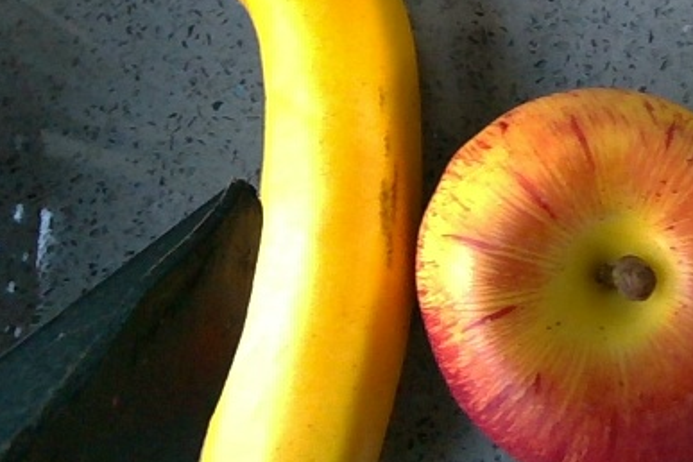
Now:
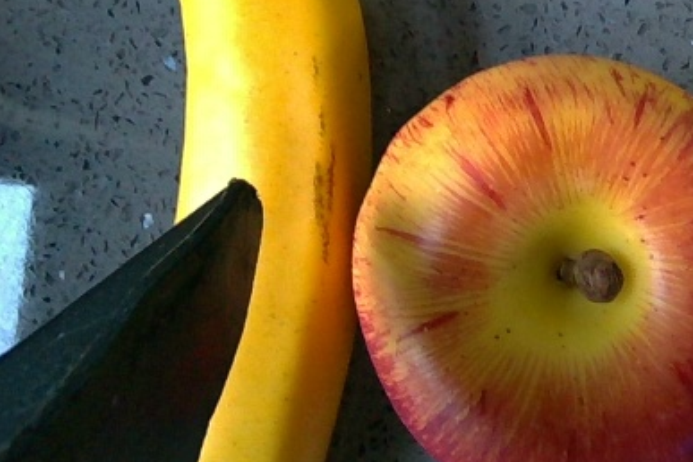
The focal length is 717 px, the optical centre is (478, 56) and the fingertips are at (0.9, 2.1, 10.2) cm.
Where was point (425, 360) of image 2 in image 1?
[487, 348]
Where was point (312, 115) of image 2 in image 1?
[378, 138]
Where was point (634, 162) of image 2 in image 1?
[665, 180]
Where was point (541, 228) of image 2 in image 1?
[585, 236]
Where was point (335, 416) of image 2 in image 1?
[391, 409]
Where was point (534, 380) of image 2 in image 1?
[581, 365]
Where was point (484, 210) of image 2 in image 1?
[538, 219]
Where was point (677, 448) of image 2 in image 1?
out of view
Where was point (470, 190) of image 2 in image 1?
[526, 202]
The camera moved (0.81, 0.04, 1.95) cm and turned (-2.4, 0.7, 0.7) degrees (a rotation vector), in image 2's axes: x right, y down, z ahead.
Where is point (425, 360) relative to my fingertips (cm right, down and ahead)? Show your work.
Same point in image 1: (487, 348)
Lens distortion: small
Without the rotation = (487, 348) rotated by (2.4, -0.7, -0.7) degrees = (481, 313)
Disparity in x = 481 − 425 = 56 px
Pixels from centre = 481 − 478 = 3 px
Depth = (focal length × move right − pixels from centre × move ahead) ÷ disparity = (717 × 0.81 − 3 × 1.95) ÷ 56 = (580.77 − 5.85) ÷ 56 = 574.92 ÷ 56 = 10.3 cm
Right of the camera = (x − centre x) × depth ÷ focal length = (425 − 478) × 10.3 ÷ 717 = -0.8 cm
Down from the camera = (y − centre y) × depth ÷ focal length = (360 − 56) × 10.3 ÷ 717 = 4.4 cm
Offset = (right, down, depth) − fingertips = (-0.8, 4.4, 10.3) − (0.9, 2.1, 10.2) = (-1.7, 2.3, 0.1) cm
Between the fingers? no
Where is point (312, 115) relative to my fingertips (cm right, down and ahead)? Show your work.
Same point in image 1: (378, 138)
Lens distortion: small
Without the rotation = (378, 138) rotated by (2.4, -0.7, -0.7) degrees = (370, 109)
Disparity in x = 370 − 312 = 58 px
Pixels from centre = 370 − 478 = -108 px
Depth = (focal length × move right − pixels from centre × move ahead) ÷ disparity = (717 × 0.81 − (-108) × 1.95) ÷ 58 = (580.77 − (-210.6)) ÷ 58 = 791.37 ÷ 58 = 13.6 cm
Right of the camera = (x − centre x) × depth ÷ focal length = (312 − 478) × 13.6 ÷ 717 = -3.1 cm
Down from the camera = (y − centre y) × depth ÷ focal length = (115 − 56) × 13.6 ÷ 717 = 1.1 cm
Offset = (right, down, depth) − fingertips = (-3.1, 1.1, 13.6) − (0.9, 2.1, 10.2) = (-4.0, -1.0, 3.4) cm
Between the fingers? no
